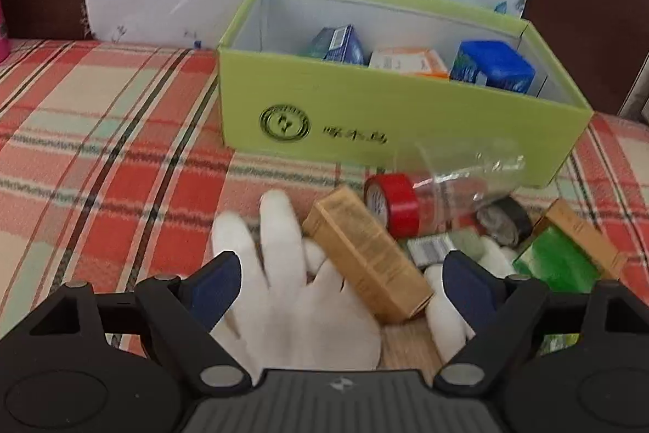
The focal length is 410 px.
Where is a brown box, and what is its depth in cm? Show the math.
Location: (351, 236)
Opposite edges: (319, 199), (415, 314)
Size in pixels = sqrt((415 - 319)^2 + (314 - 199)^2) = 150 px
True size: about 8.1 cm
Distance from the camera = focal length * true size / size in pixels = 410 * 8.1 / 150 = 22.1 cm
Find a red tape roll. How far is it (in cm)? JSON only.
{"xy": [390, 198], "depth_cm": 23.8}
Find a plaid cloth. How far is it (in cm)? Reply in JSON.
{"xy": [77, 159], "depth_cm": 26.7}
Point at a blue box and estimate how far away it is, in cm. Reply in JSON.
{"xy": [494, 64], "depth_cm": 31.6}
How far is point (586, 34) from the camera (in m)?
0.401
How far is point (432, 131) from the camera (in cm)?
28.3
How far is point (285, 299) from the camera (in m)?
0.224
